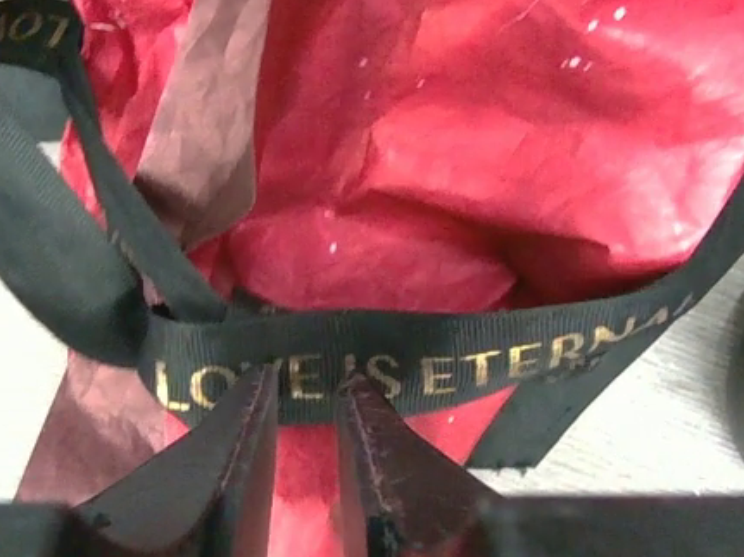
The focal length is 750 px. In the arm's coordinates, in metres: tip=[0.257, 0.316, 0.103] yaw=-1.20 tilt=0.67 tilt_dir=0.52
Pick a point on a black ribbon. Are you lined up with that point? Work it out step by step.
Black ribbon: at (425, 373)
Spot straight below the gripper: (302, 386)
Offset right in the picture ≈ 0.024 m
Offset up in the picture ≈ 0.004 m
Picture right, in the arm's axes = (cos(yaw), sin(yaw)) = (cos(-1.20), sin(-1.20)) = (0.362, -0.932)
Picture up, in the arm's axes = (-sin(yaw), cos(yaw)) = (0.932, 0.362)
Move = offset right × picture right + offset up × picture up = 0.024 × (0.362, -0.932) + 0.004 × (0.932, 0.362) = (0.012, -0.021) m
New position = tip + move = (0.257, 0.316) + (0.012, -0.021) = (0.269, 0.295) m
Distance to move = √(0.012² + (-0.021)²) = 0.024 m
Lined up (within 0.02 m)? 0.024 ≥ 0.02, so no
